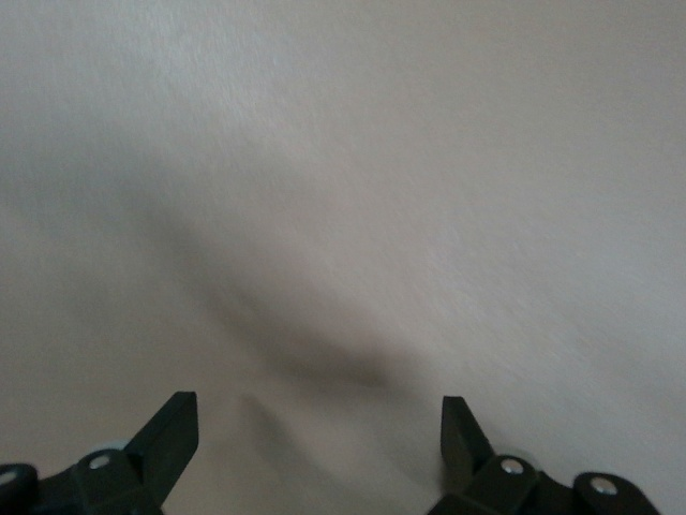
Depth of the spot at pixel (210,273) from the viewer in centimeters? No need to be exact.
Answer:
Approx. 18 centimetres.
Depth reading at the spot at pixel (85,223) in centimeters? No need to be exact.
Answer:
Approx. 18 centimetres.
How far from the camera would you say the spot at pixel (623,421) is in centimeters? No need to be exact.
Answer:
Approx. 18 centimetres.
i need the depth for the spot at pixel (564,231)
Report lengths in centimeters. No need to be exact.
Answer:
Approx. 18 centimetres.
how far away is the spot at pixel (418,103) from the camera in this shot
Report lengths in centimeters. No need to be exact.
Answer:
Approx. 17 centimetres.
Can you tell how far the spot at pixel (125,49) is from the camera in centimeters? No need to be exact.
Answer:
Approx. 17 centimetres.
